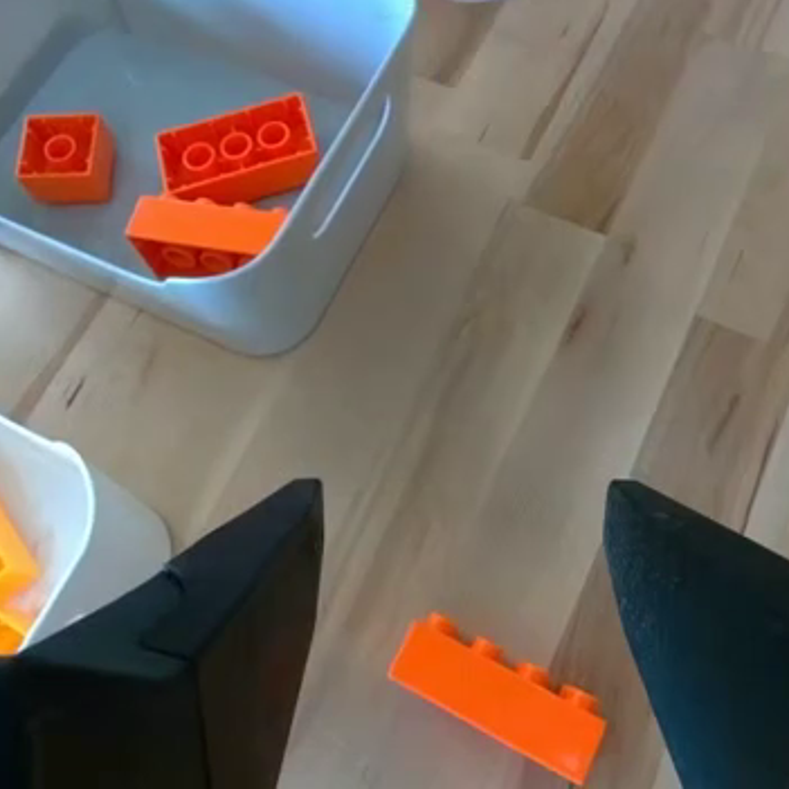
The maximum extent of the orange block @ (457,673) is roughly 63 mm.
